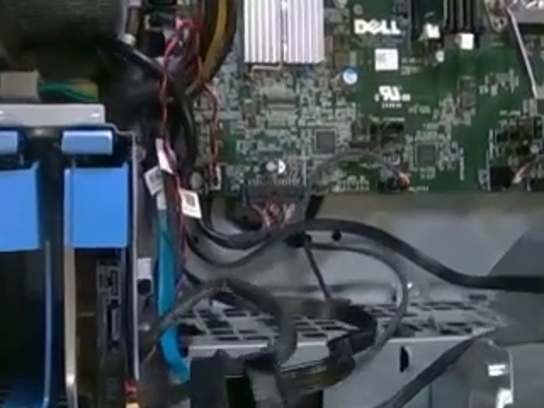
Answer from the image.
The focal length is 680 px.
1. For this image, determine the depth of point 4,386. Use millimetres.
Depth: 285 mm.
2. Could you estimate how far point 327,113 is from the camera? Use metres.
0.378 m or so.
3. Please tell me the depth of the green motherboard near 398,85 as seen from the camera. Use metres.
0.388 m, roughly.
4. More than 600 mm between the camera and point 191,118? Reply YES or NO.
NO
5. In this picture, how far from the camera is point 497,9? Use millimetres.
397 mm or so.
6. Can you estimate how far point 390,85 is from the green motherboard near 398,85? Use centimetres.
The distance is about 0.5 cm.
